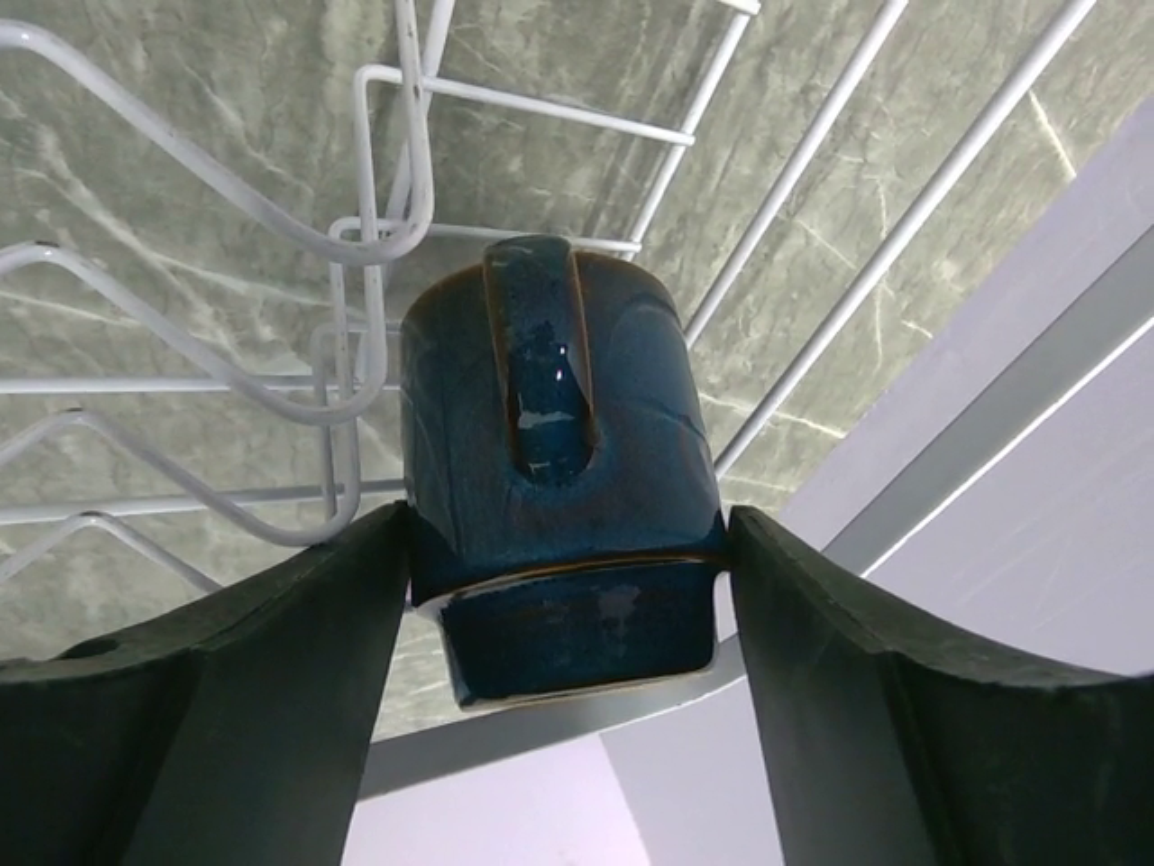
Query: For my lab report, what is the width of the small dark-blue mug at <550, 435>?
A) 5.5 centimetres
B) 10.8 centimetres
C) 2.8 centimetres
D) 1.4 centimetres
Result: A)
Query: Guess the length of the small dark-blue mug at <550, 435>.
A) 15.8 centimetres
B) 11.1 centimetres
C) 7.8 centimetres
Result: C)
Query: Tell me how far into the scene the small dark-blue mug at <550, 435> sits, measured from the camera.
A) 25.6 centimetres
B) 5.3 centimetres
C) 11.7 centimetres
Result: C)
